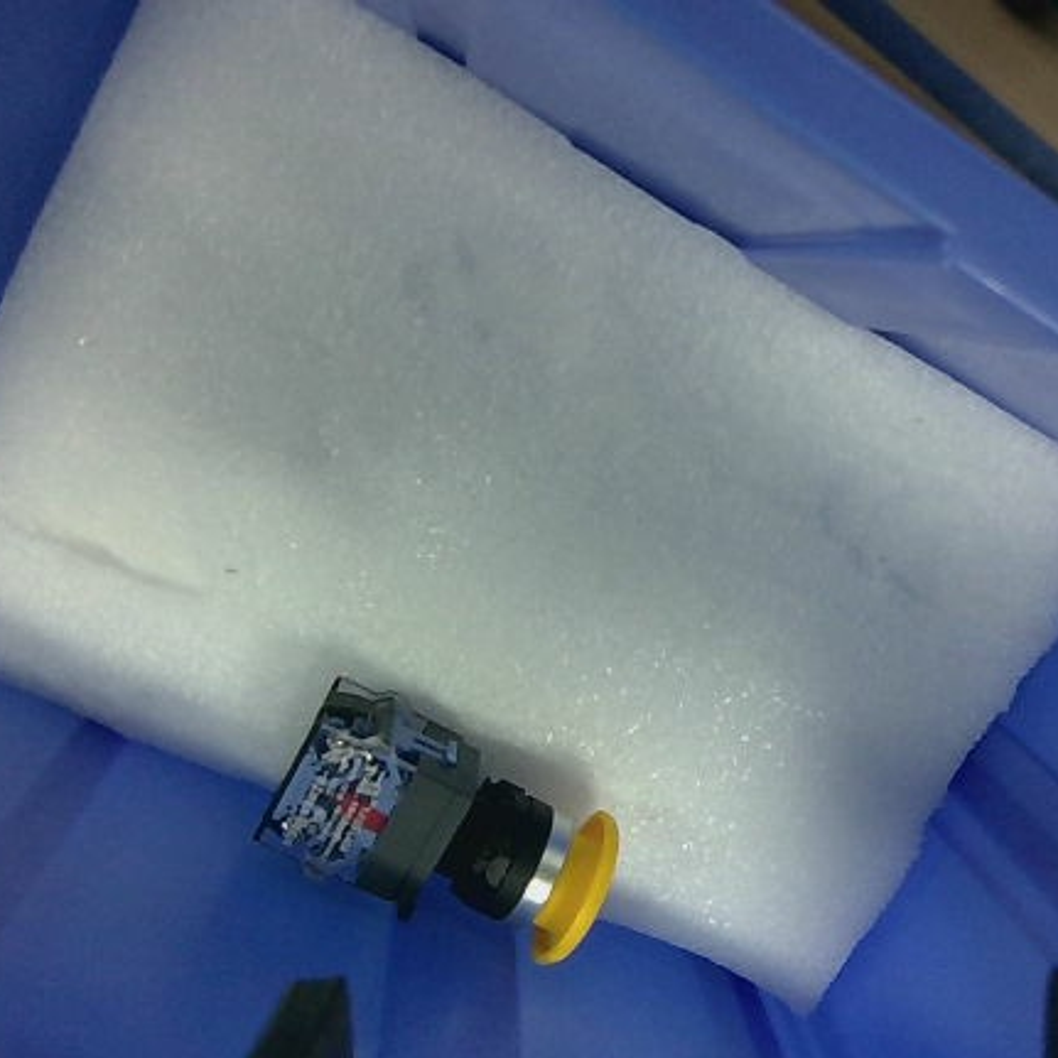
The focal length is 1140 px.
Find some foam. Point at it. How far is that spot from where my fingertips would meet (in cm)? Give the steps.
Where the fingertips would meet: pixel (688, 1000), depth ≈ 16.0 cm
Foam: pixel (362, 386), depth ≈ 25.7 cm
Forward = object depth − fingertip depth = 25.7 − 16.0 = 9.7 cm
Right of the fingertips ≈ -6.7 cm
Down from the fingertips ≈ -10.4 cm
Total distance = √(forward² + right² + down²) = √(9.7² + (-6.7)² + (-10.4)²) = 15.7 cm
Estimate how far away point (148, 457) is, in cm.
25.6
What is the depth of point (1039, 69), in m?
0.281
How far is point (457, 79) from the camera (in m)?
0.242
